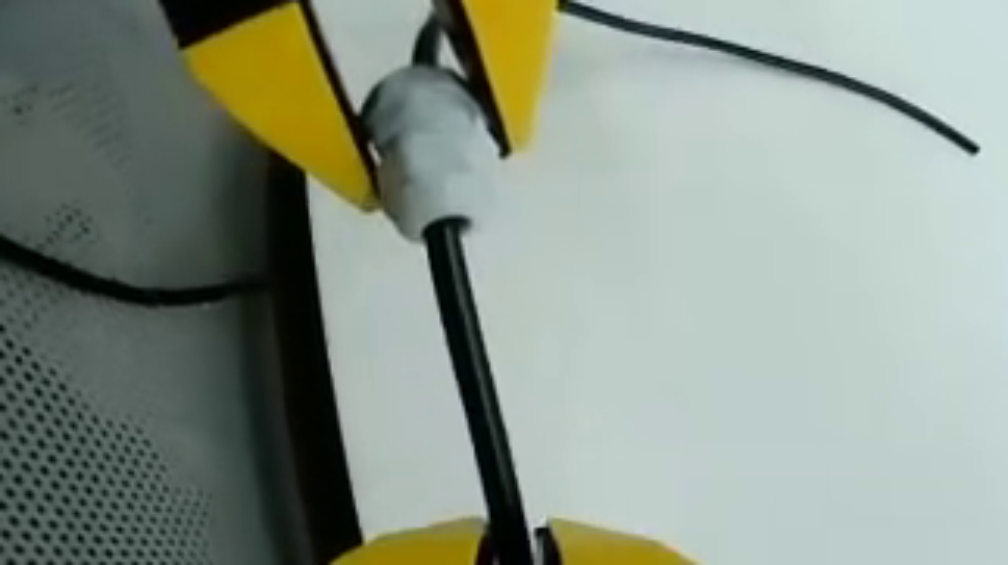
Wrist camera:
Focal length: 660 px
Q: How far does the gland lie from the point of view of this shot?
A: about 10.9 centimetres
